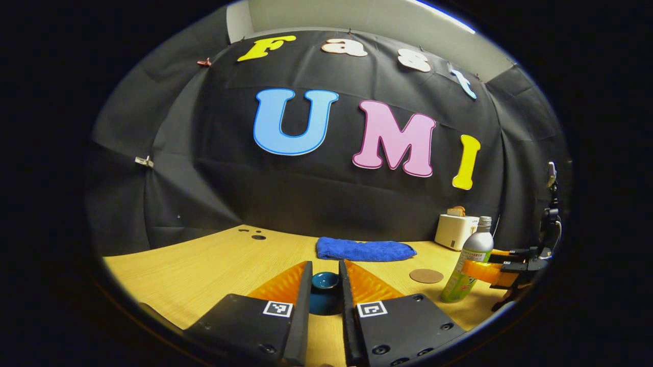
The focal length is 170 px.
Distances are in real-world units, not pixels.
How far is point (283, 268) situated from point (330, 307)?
265 millimetres

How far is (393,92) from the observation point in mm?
564

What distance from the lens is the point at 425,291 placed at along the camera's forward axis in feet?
0.704

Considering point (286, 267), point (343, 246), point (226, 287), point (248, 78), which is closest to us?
point (226, 287)

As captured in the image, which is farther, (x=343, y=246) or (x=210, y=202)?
(x=210, y=202)

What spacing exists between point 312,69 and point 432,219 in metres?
0.935

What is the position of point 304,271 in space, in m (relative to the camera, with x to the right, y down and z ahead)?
(-0.017, 0.076, 0.119)

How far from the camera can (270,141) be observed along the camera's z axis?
56.3cm

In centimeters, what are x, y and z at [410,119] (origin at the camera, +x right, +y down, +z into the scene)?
(36.1, -34.4, 56.2)

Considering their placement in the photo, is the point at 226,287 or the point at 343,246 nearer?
the point at 226,287

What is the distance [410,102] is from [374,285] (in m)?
0.794

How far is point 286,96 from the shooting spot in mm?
552

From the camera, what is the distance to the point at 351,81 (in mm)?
559

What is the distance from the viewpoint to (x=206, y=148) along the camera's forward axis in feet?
1.794

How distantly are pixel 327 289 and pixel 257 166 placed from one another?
0.577 m

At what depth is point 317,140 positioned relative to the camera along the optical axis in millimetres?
570

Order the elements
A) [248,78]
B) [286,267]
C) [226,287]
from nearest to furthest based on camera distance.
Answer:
[226,287] < [286,267] < [248,78]

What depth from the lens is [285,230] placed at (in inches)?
24.78

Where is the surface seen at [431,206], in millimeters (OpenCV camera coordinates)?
(455, 75, 586)

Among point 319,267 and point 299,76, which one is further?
point 299,76

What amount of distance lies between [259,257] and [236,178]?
382mm

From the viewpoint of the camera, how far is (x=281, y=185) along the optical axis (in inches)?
23.36

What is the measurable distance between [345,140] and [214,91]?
707mm
